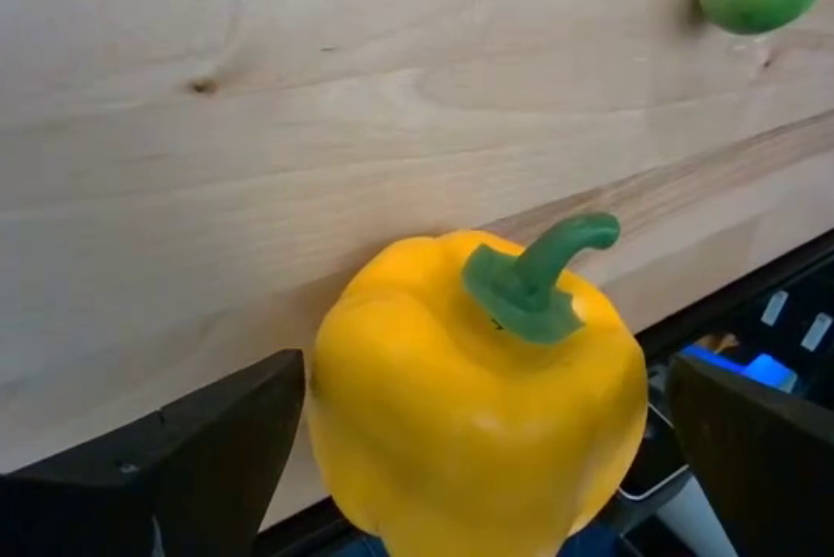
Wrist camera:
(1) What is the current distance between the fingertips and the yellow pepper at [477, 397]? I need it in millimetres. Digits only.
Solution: 18
